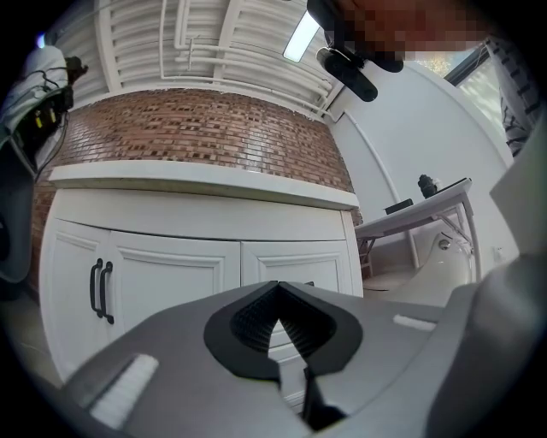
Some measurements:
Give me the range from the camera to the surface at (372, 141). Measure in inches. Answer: 40.5 inches, roughly.
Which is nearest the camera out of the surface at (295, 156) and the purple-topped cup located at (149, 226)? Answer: I can't tell, because I don't see any purple-topped cup.
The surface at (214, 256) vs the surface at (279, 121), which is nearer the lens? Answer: The surface at (214, 256), I think.
